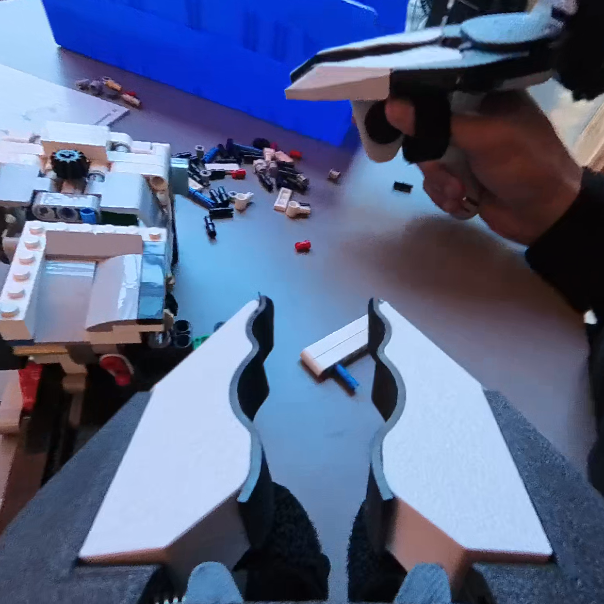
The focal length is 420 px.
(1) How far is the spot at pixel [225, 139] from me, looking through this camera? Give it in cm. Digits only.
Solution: 35.8
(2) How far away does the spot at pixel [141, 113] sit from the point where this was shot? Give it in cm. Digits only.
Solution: 35.9
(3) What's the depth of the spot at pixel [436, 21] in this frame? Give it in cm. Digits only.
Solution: 244.9
